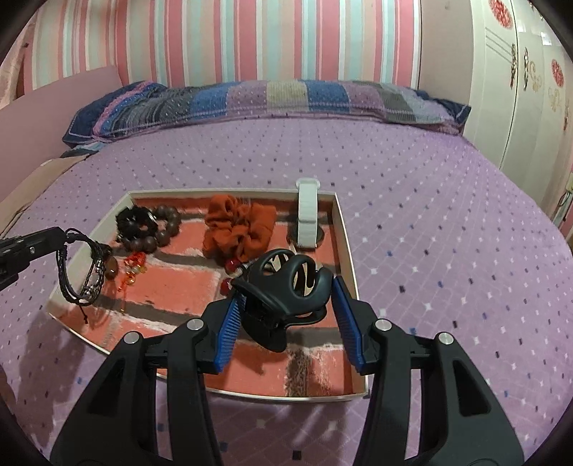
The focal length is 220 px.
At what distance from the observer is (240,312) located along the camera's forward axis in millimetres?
104

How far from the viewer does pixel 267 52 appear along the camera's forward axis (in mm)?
1101

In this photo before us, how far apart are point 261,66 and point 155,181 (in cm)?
123.8

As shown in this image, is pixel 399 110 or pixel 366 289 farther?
pixel 399 110

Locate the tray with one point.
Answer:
[346, 229]

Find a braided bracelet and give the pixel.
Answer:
(81, 271)

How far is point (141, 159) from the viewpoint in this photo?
1.727 ft

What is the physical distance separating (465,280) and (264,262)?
24.9 centimetres

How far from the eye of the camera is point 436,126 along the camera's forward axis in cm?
77.2

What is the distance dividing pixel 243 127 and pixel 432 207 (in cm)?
62.1

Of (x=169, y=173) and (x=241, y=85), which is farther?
(x=241, y=85)

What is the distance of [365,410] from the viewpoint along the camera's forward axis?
118mm

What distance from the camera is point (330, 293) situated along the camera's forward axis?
10.6 centimetres

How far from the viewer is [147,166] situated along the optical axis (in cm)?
47.1

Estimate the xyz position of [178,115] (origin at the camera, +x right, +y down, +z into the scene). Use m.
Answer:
(-0.463, -0.483, 0.781)

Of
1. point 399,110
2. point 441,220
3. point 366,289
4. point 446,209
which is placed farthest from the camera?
point 399,110

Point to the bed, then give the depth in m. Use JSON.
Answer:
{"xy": [429, 201], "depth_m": 0.329}

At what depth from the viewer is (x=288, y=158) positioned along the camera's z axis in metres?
0.452

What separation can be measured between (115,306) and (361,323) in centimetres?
24.6

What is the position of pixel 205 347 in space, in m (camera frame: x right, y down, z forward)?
(-0.029, 0.042, 0.066)
